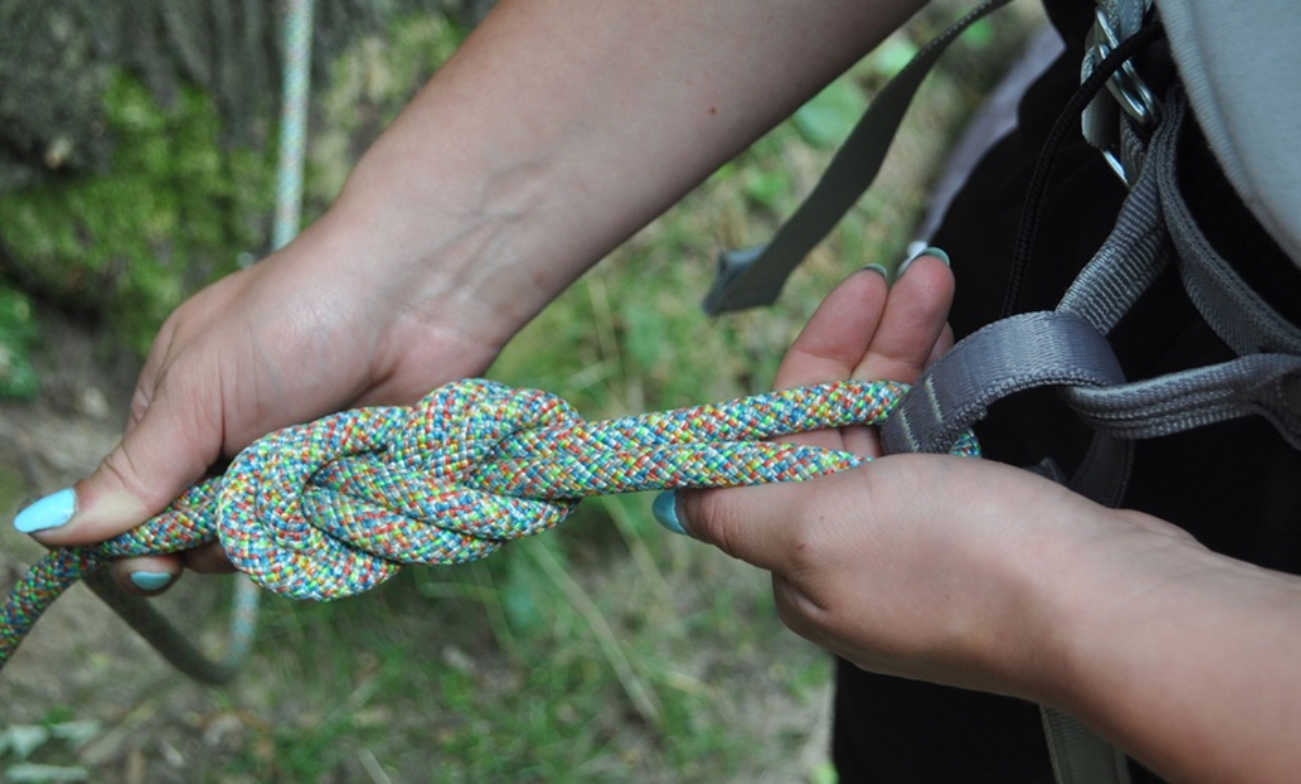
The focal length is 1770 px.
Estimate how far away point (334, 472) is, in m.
0.437
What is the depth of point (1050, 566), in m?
0.340
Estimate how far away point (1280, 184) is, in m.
0.323
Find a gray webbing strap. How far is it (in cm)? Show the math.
Pixel: (998, 377)
Endpoints: (881, 428), (1099, 332)
Span in the image = sqrt((1099 - 881)^2 + (428 - 332)^2) = 238 px
Physical span ≈ 5.0 cm
Distance = focal length * physical span / span in the image = 1770 * 5.0 / 238 = 37.2 cm
